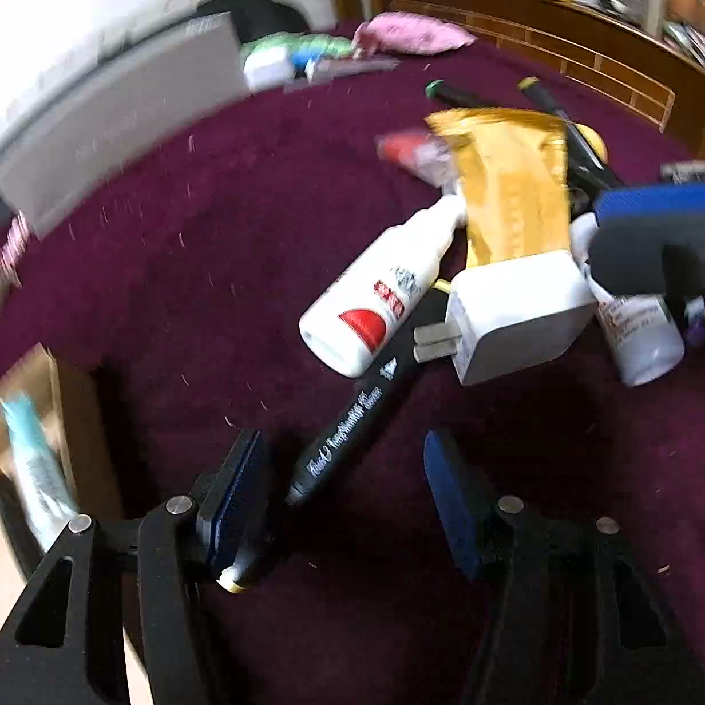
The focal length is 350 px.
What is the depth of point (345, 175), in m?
0.195
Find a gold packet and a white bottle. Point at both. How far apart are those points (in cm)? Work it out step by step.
Gold packet: pixel (509, 153), depth: about 10.8 cm
White bottle: pixel (362, 308), depth: about 11.8 cm
Difference in the image plane: about 8.4 cm
Depth difference = 11.8 - 10.8 = 1.0 cm
Straight-line distance = sqrt(difference in the image plane^2 + depth difference^2) = sqrt(8.4^2 + 1.0^2) = 8.5 cm
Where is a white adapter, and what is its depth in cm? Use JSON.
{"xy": [515, 313], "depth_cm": 9.3}
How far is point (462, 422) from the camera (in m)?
0.122
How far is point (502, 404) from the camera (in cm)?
12.2
